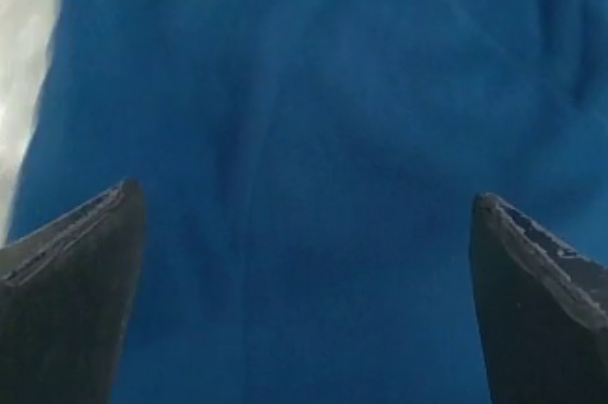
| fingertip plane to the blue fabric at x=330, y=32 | 8.7 cm |
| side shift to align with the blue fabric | right by 0.4 cm |
